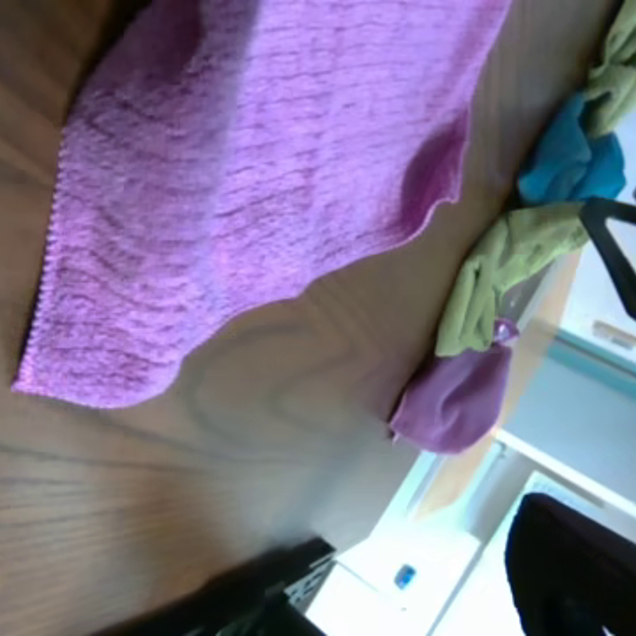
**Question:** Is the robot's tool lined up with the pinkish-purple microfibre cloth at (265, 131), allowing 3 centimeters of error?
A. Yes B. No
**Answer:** B

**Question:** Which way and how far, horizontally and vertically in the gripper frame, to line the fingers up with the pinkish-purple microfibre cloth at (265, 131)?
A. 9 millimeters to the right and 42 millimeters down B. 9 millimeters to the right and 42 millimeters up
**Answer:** B

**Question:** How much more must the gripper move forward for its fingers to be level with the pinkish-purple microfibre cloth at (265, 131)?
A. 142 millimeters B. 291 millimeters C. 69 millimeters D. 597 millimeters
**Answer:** A

